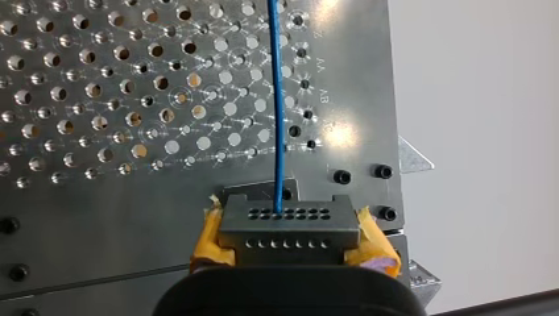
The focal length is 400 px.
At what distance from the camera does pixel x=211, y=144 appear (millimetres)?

257 millimetres

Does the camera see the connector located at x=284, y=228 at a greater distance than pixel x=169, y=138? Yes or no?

No

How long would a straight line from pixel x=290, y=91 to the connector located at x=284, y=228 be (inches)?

6.3 inches

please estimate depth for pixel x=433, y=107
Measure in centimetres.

30.2 centimetres

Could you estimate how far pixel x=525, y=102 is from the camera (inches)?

12.6 inches

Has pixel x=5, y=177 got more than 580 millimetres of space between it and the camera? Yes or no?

No

